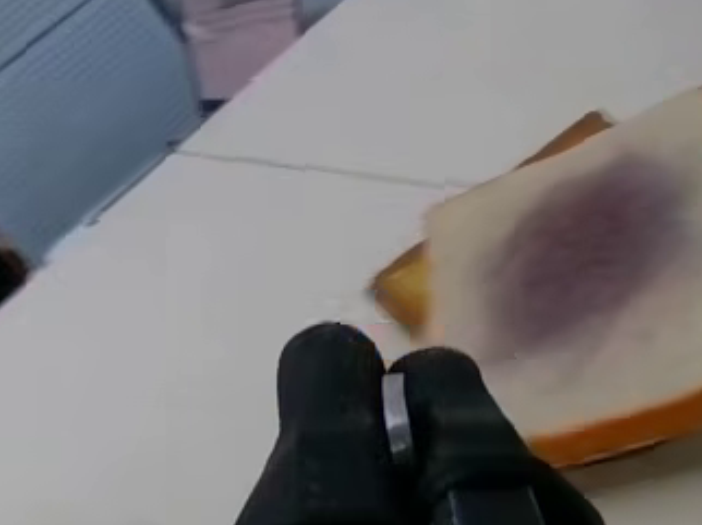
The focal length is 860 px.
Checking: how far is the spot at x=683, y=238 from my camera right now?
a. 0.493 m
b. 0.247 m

b

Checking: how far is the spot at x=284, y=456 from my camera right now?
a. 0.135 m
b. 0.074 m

b

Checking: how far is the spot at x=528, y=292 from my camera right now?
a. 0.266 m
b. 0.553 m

a

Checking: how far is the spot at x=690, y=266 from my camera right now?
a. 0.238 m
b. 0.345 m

a

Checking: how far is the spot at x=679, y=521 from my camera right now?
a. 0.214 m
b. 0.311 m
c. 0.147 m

a

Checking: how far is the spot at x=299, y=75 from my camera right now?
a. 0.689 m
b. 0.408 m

a

